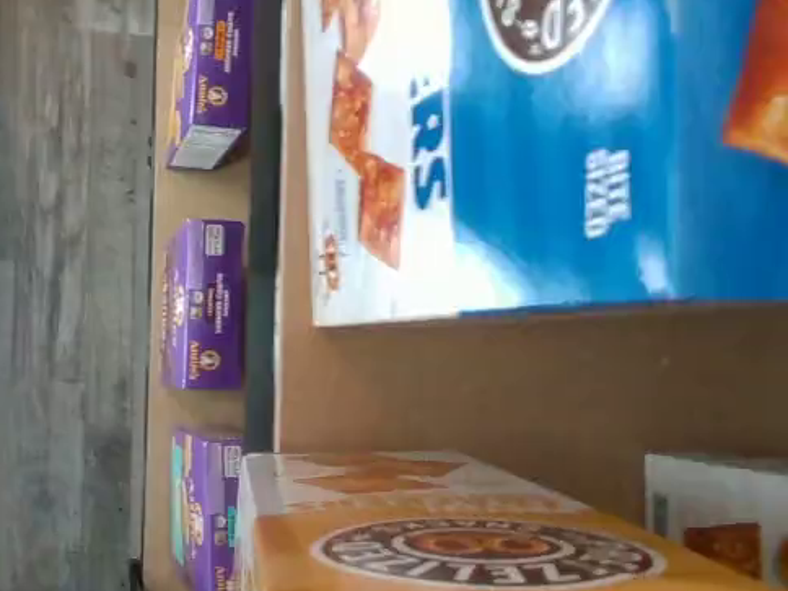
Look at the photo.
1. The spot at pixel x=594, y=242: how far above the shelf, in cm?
19.2 centimetres
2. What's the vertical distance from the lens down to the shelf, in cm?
33.3 centimetres
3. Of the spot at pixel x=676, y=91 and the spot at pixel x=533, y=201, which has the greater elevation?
the spot at pixel x=676, y=91
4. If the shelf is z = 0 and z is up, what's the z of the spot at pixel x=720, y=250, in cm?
21.5 centimetres
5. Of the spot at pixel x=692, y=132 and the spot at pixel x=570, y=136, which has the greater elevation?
the spot at pixel x=692, y=132
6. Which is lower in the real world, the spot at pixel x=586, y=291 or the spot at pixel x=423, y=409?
the spot at pixel x=423, y=409
